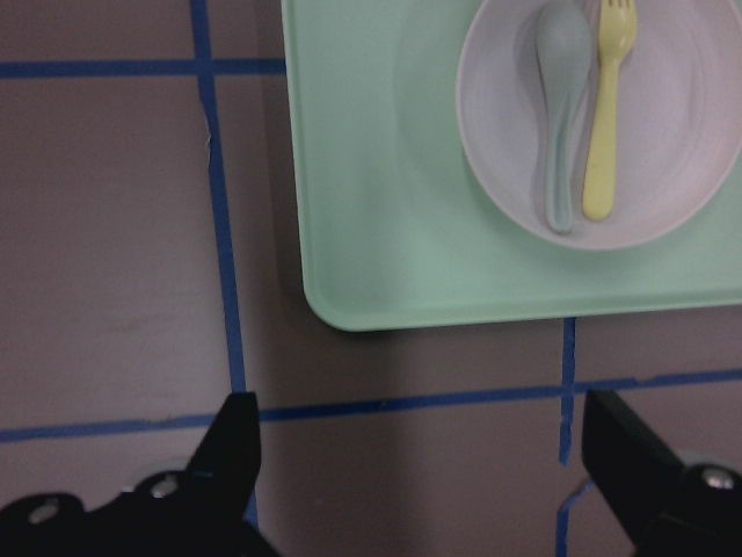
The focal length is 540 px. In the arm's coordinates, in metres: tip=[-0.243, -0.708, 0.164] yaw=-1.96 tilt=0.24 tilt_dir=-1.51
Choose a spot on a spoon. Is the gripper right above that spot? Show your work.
Spoon: pixel (562, 28)
Spot straight below the gripper: (339, 304)
Offset right in the image ≈ 0.141 m
Offset up in the image ≈ 0.173 m
Image right, in the arm's axes = (cos(yaw), sin(yaw)) = (cos(-1.96), sin(-1.96)) = (-0.379, -0.925)
Image up, in the arm's axes = (-sin(yaw), cos(yaw)) = (0.925, -0.379)
Move = offset right × image right + offset up × image up = 0.141 × (-0.379, -0.925) + 0.173 × (0.925, -0.379) = (0.107, -0.196) m
New position = tip + move = (-0.243, -0.708) + (0.107, -0.196) = (-0.136, -0.904) m
Distance to move = √(0.107² + (-0.196)²) = 0.223 m
Lined up (within 0.02 m)? 0.223 ≥ 0.02, so no
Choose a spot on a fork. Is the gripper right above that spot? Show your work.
Fork: pixel (617, 34)
Spot straight below the gripper: (339, 304)
Offset right in the image ≈ 0.177 m
Offset up in the image ≈ 0.171 m
Image right, in the arm's axes = (cos(yaw), sin(yaw)) = (cos(-1.96), sin(-1.96)) = (-0.379, -0.925)
Image up, in the arm's axes = (-sin(yaw), cos(yaw)) = (0.925, -0.379)
Move = offset right × image right + offset up × image up = 0.177 × (-0.379, -0.925) + 0.171 × (0.925, -0.379) = (0.091, -0.229) m
New position = tip + move = (-0.243, -0.708) + (0.091, -0.229) = (-0.152, -0.937) m
Distance to move = √(0.091² + (-0.229)²) = 0.246 m
Lined up (within 0.02 m)? 0.246 ≥ 0.02, so no
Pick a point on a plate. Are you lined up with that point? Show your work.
Plate: pixel (681, 74)
Spot straight below the gripper: (339, 304)
Offset right in the image ≈ 0.227 m
Offset up in the image ≈ 0.148 m
Image right, in the arm's axes = (cos(yaw), sin(yaw)) = (cos(-1.96), sin(-1.96)) = (-0.379, -0.925)
Image up, in the arm's axes = (-sin(yaw), cos(yaw)) = (0.925, -0.379)
Move = offset right × image right + offset up × image up = 0.227 × (-0.379, -0.925) + 0.148 × (0.925, -0.379) = (0.051, -0.266) m
New position = tip + move = (-0.243, -0.708) + (0.051, -0.266) = (-0.192, -0.974) m
Distance to move = √(0.051² + (-0.266)²) = 0.271 m
Lined up (within 0.02 m)? 0.271 ≥ 0.02, so no
